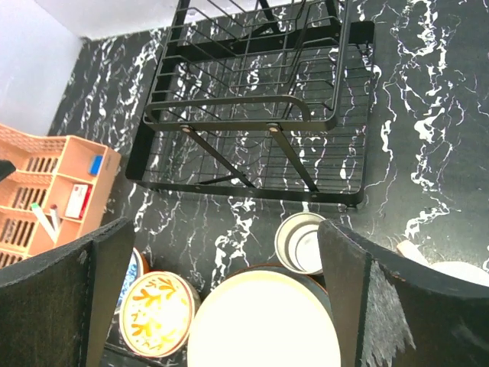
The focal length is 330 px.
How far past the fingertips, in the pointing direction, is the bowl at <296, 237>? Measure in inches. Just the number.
5.9
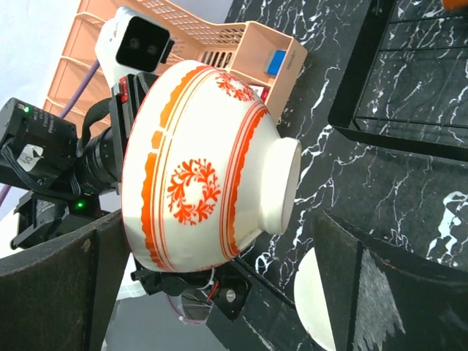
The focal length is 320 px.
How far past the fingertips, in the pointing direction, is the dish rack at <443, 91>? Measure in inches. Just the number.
8.8
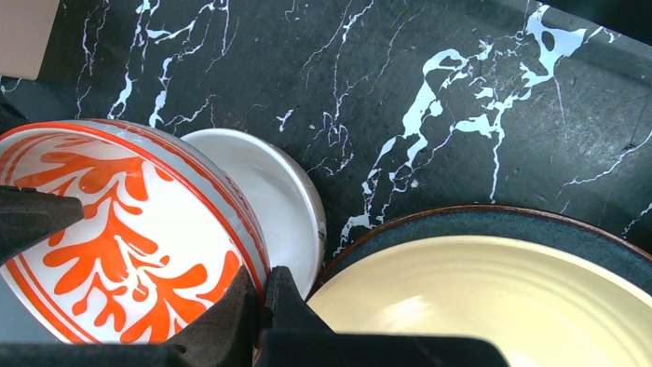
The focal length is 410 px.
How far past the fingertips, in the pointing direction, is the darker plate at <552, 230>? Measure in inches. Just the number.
1.1
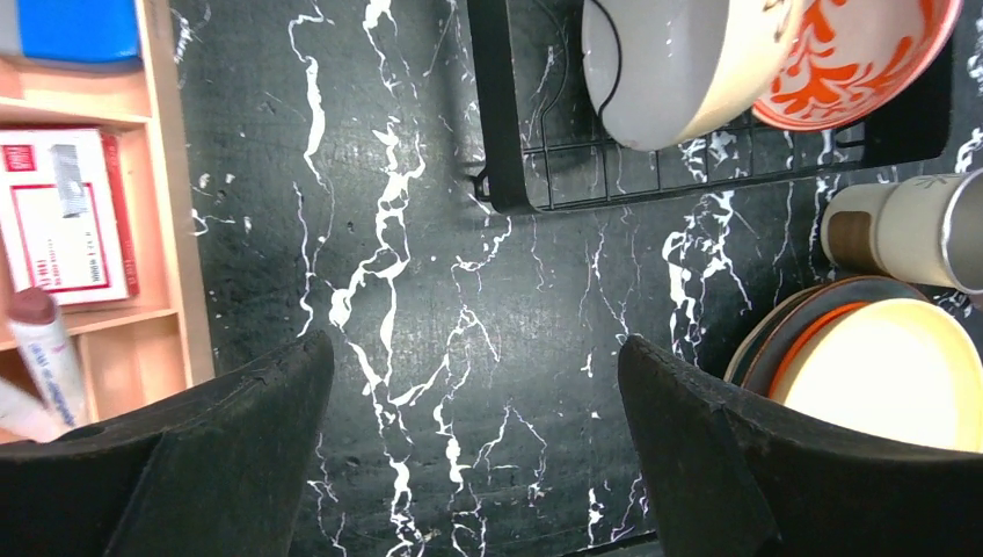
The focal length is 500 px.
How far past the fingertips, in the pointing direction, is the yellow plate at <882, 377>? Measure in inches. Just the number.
3.6
